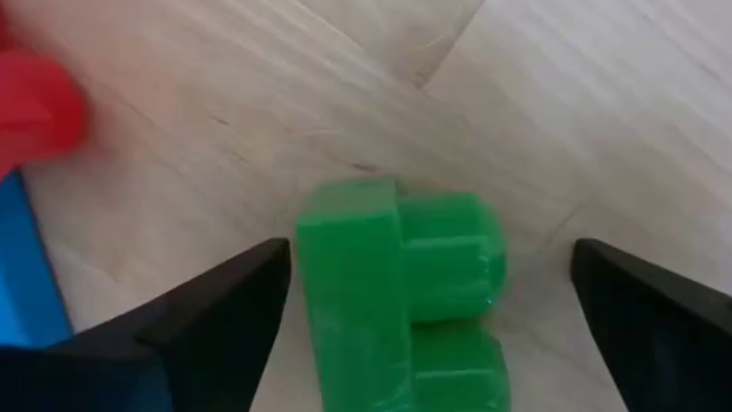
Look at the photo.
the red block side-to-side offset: left 8 cm
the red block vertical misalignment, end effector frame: up 4 cm
